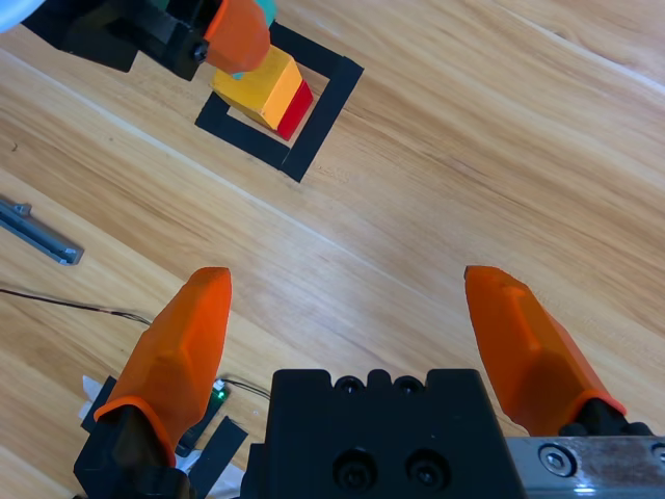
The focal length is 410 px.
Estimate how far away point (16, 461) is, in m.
0.369
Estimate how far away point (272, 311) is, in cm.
33.6
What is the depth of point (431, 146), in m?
0.314
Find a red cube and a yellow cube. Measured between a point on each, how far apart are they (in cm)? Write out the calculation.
Red cube: at (298, 107), depth ≈ 30.1 cm
Yellow cube: at (267, 85), depth ≈ 24.7 cm
Offset in the image plane ≈ 1.6 cm
Depth offset = 30.1 - 24.7 = 5.4 cm
Total distance = √(offset in the image plane² + depth offset²) = √(1.6² + 5.4²) = 5.6 cm
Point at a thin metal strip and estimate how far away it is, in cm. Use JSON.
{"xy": [41, 235], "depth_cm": 34.1}
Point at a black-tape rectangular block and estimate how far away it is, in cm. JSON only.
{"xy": [330, 94], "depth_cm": 32.1}
